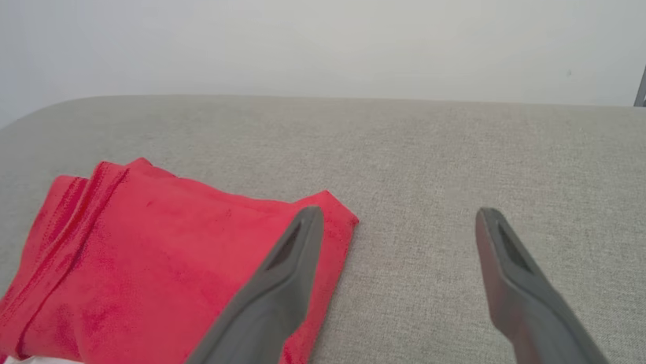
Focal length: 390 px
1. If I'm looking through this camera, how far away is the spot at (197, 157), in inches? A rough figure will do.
17 inches, roughly.
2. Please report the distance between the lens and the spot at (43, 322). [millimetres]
I'd say 253 millimetres.
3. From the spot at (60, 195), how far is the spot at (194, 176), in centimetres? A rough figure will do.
Best guess: 11 centimetres.
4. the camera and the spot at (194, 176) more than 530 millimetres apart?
no
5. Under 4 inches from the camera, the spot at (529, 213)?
no
